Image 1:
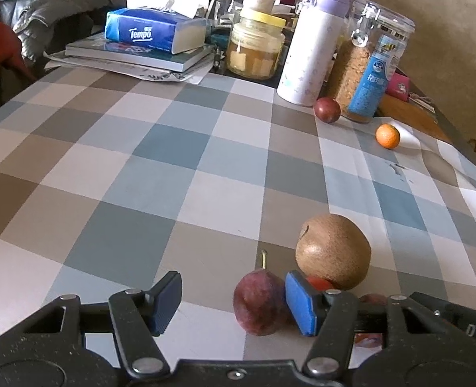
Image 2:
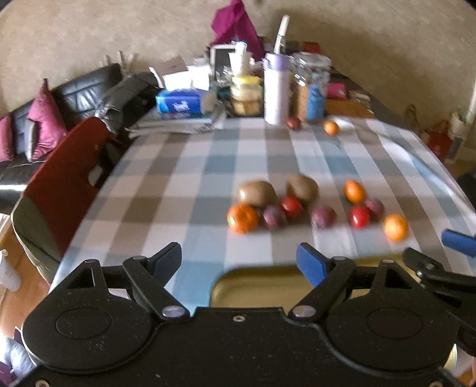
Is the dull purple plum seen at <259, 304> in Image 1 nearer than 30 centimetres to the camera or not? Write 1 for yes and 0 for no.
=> 1
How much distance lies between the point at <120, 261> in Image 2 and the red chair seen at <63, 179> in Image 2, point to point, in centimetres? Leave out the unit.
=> 27.8
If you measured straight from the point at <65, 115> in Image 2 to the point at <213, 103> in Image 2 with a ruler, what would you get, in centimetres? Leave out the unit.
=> 171.9
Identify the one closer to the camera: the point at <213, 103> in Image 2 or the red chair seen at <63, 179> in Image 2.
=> red chair seen at <63, 179> in Image 2
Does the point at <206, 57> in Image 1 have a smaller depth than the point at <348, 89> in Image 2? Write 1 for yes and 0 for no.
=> 1
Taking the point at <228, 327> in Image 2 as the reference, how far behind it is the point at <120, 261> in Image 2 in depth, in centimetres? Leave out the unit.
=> 23.3
